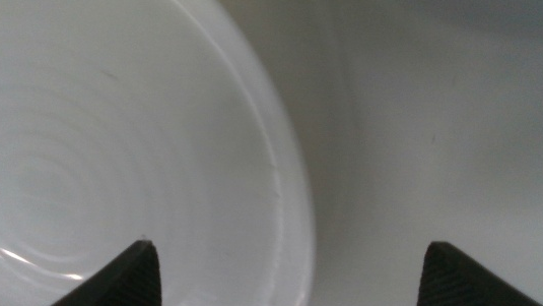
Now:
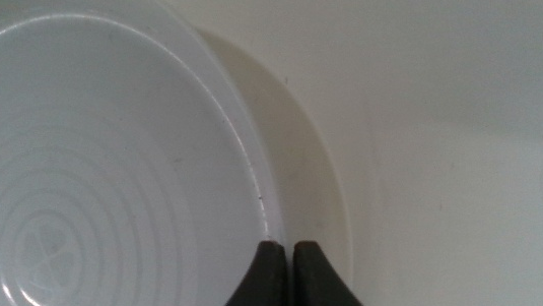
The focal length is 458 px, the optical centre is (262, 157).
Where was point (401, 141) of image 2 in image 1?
[381, 55]
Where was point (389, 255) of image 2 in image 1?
[363, 197]
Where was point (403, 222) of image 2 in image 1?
[382, 158]
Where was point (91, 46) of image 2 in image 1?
out of view
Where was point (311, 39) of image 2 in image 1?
out of view
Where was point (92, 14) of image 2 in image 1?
out of view
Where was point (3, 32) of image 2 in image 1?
out of view
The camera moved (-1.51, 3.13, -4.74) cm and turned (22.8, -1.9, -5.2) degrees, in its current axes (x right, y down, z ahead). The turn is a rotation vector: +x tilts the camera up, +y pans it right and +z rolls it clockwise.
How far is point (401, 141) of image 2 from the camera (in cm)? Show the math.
Match in image 1: (381, 55)
Lens distortion: small
Without the rotation = (381, 55) rotated by (-22.8, 1.9, 5.2) degrees = (398, 252)
Parallax in y = 252 - 141 = 111 px
Pixels from centre = 252 - 157 = 95 px
Depth = (focal length * move down - pixels from centre * move ahead) / parallax = (458 * 3.13 - 95 * (-4.74)) / 111 = (1433.54 - (-450.3)) / 111 = 1883.84 / 111 = 17.0 cm
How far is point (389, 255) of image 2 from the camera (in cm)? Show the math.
Match in image 1: (363, 197)
Lens distortion: small
Without the rotation = (363, 197) rotated by (-22.8, 1.9, 5.2) degrees = (380, 411)
Parallax in y = 411 - 255 = 156 px
Pixels from centre = 411 - 157 = 254 px
Depth = (focal length * move down - pixels from centre * move ahead) / parallax = (458 * 3.13 - 254 * (-4.74)) / 156 = (1433.54 - (-1203.96)) / 156 = 2637.5 / 156 = 16.9 cm
